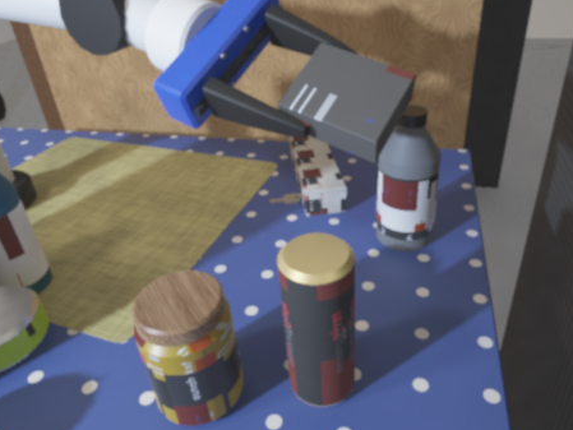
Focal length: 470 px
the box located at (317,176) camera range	60.3 cm
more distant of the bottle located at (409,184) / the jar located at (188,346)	The bottle
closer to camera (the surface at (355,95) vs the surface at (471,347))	The surface at (355,95)
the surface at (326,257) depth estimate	31.6 cm
